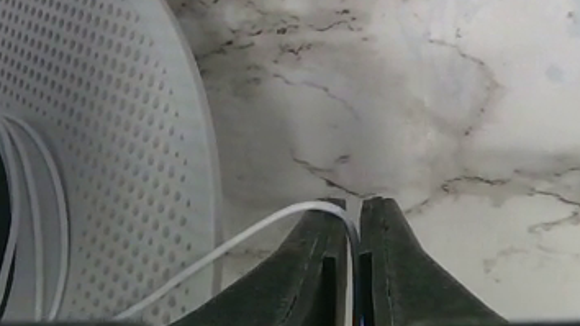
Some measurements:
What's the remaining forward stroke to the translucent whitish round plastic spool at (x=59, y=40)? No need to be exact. 0.06 metres
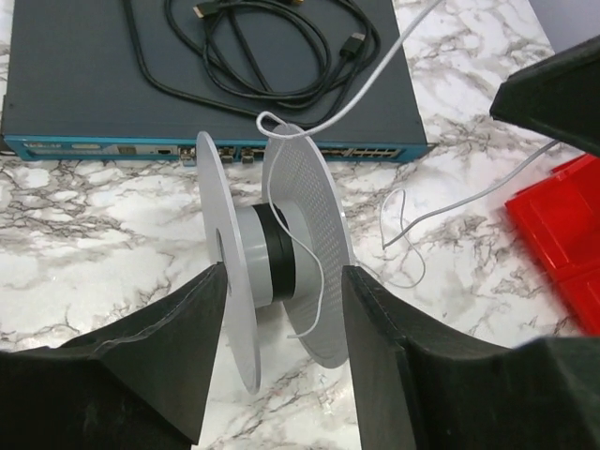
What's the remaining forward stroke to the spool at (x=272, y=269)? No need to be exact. 0.07 metres
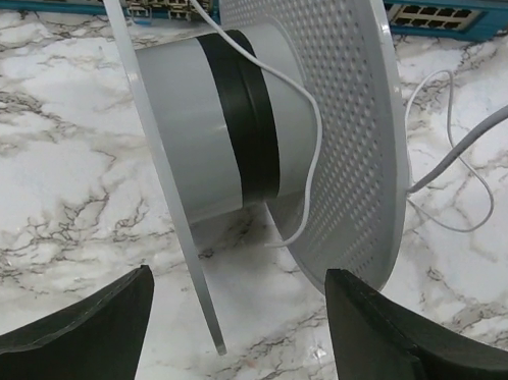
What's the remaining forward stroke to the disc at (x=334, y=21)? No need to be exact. 0.04 metres
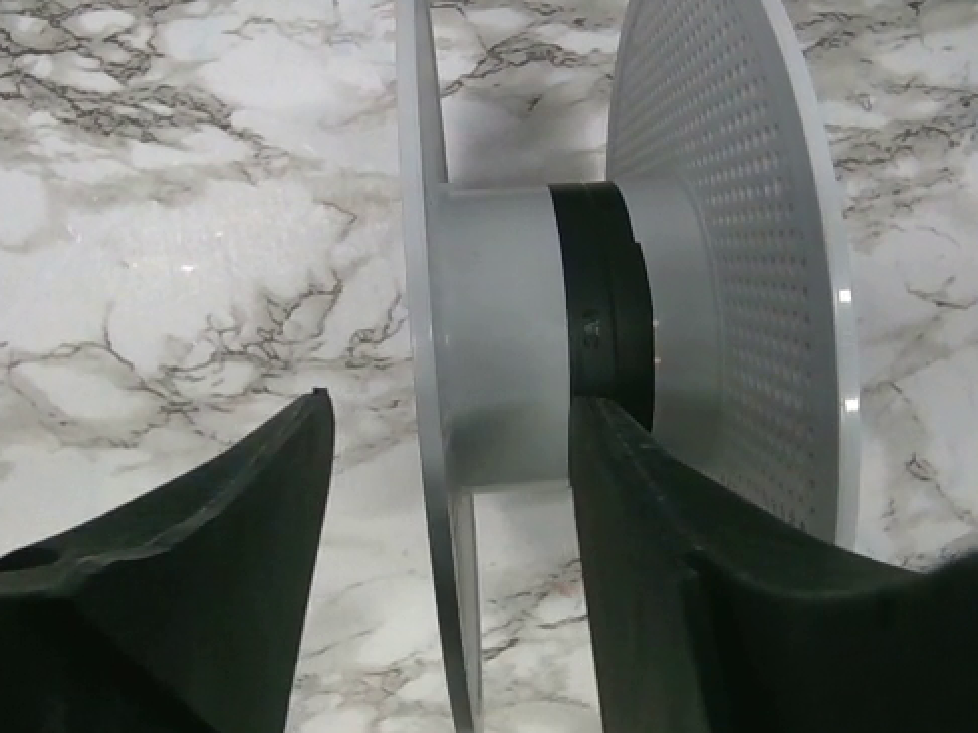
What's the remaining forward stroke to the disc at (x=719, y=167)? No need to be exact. 0.04 metres
